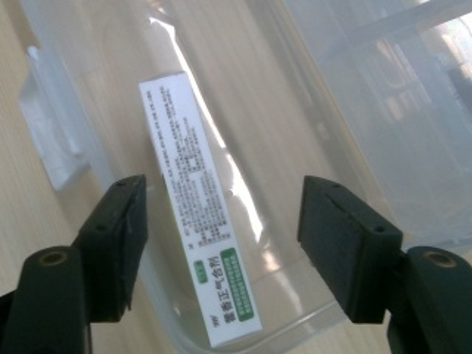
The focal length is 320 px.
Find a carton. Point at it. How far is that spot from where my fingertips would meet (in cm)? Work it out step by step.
Where the fingertips would meet: at (219, 195), depth ≈ 11.2 cm
Carton: at (195, 214), depth ≈ 16.0 cm
Ahead = object depth - fingertip depth = 16.0 - 11.2 = 4.8 cm
Right of the fingertips ≈ -0.8 cm
Down from the fingertips ≈ 1.2 cm
Straight-line distance = sqrt(ahead^2 + right^2 + down^2) = sqrt(4.8^2 + (-0.8)^2 + 1.2^2) = 5.0 cm
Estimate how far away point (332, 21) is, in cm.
28.7
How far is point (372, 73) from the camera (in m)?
0.284
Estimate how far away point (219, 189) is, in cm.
16.4
